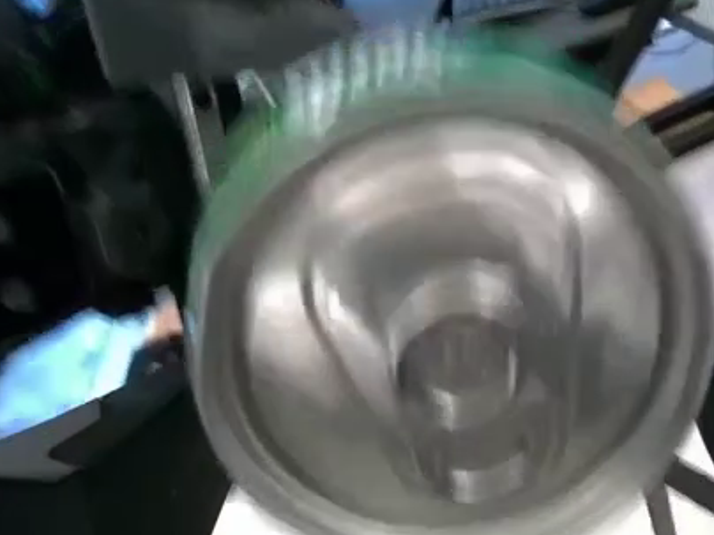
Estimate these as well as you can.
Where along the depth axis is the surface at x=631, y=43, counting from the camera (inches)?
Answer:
19.4
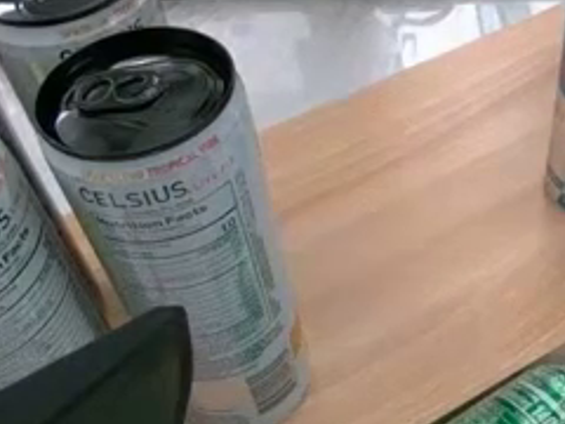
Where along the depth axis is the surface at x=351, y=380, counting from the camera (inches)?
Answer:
12.4
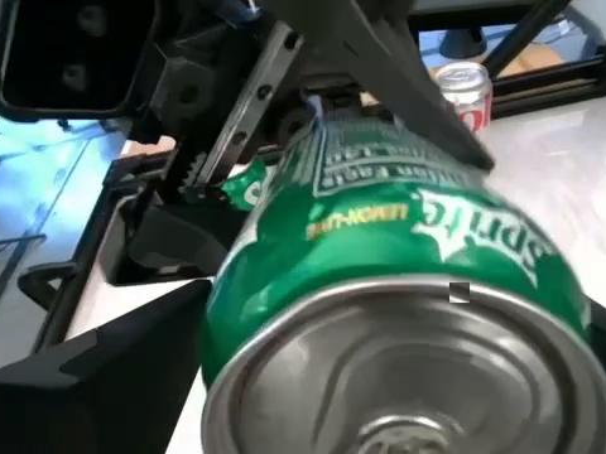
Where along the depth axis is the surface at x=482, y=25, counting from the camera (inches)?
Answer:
27.5
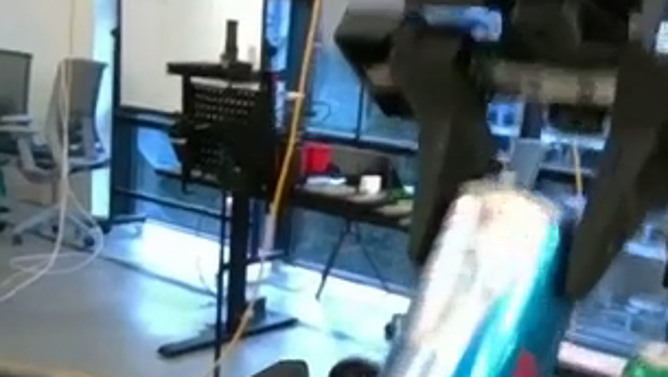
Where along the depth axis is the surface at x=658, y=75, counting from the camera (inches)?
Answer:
8.3
